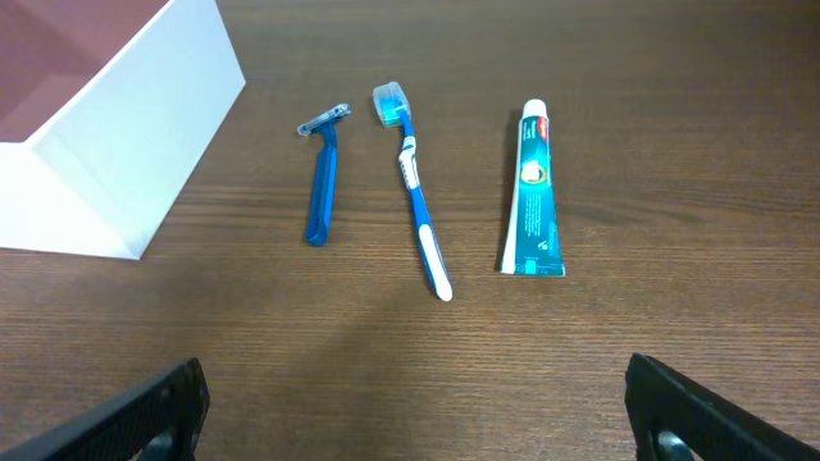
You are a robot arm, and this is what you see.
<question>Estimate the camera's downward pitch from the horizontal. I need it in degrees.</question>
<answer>53</answer>
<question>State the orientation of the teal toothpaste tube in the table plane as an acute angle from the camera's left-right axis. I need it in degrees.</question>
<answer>86</answer>
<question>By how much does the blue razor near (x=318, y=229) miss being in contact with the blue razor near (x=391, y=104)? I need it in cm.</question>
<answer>2.0</answer>
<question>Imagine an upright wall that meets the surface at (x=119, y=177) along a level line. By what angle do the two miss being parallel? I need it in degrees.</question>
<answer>2</answer>
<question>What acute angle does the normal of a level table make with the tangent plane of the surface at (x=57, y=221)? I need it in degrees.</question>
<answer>1</answer>
